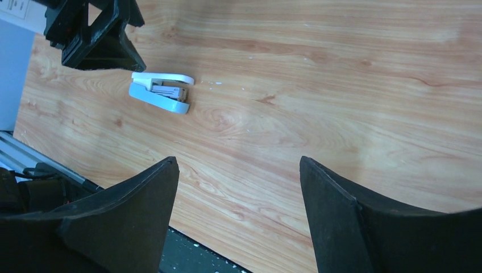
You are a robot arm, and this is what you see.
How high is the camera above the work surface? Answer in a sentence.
The camera is at 10.9 inches.
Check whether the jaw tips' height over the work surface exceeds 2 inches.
yes
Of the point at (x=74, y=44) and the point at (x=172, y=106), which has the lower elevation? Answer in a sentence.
The point at (x=172, y=106) is lower.
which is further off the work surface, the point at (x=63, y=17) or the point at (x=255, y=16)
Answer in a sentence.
The point at (x=63, y=17) is higher.
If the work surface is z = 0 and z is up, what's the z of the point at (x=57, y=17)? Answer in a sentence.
It's 6.6 inches up.
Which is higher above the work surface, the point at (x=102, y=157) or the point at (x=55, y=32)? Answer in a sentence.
It's the point at (x=55, y=32).
